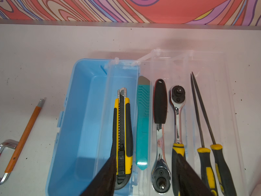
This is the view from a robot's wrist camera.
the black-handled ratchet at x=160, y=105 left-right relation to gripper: right
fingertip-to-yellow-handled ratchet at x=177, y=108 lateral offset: right by 5 centimeters
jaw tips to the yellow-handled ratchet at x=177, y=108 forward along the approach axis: 8 centimeters
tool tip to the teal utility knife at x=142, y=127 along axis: 9 centimeters
